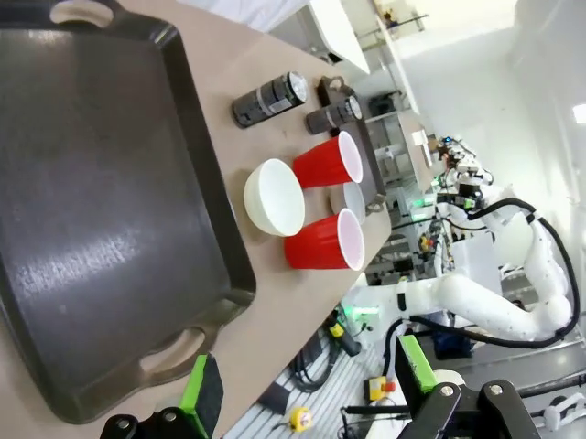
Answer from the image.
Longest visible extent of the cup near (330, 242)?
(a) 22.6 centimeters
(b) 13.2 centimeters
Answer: (b)
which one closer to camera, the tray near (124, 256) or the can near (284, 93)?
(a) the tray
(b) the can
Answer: (a)
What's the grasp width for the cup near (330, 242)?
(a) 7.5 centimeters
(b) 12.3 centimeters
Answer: (a)
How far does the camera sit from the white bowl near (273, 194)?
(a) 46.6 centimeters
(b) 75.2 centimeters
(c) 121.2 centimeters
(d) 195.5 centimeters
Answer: (a)
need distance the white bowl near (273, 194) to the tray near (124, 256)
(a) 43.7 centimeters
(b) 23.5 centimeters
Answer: (b)
